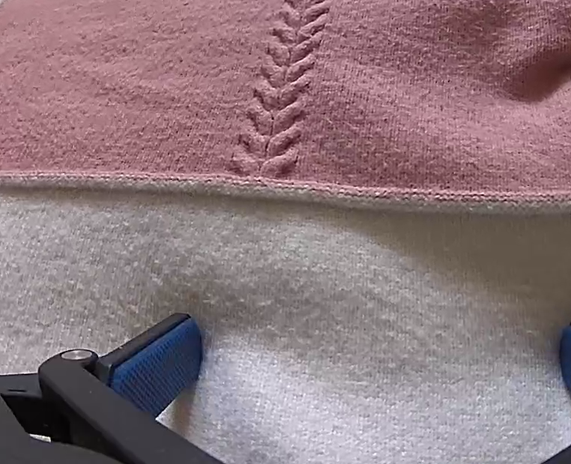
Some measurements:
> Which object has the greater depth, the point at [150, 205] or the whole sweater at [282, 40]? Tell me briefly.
The whole sweater at [282, 40] is further away.
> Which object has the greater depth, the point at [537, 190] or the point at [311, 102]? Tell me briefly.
The point at [311, 102] is further away.
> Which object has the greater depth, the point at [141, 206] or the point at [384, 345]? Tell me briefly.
The point at [141, 206] is further away.
